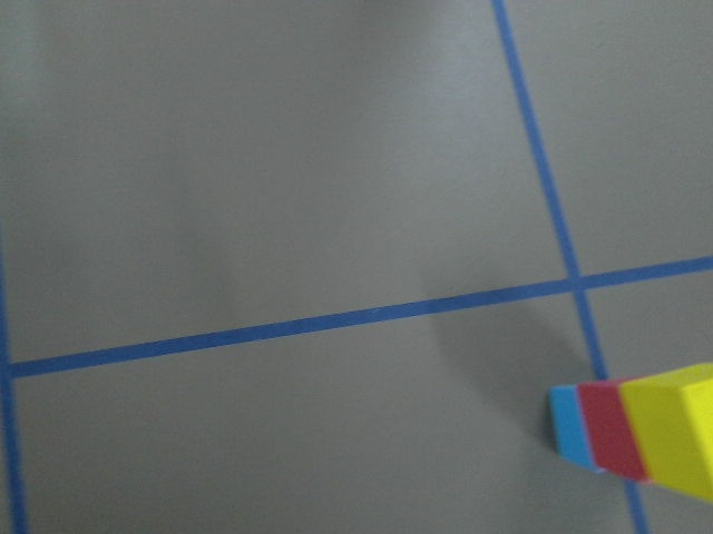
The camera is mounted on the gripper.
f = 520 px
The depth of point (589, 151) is 387 mm.
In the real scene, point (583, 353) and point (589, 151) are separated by 150 mm, point to point.
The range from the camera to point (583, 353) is 364 mm.
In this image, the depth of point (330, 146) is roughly 375 mm.
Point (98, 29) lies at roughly 378 mm from the camera.
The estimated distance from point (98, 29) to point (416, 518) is 412 mm.
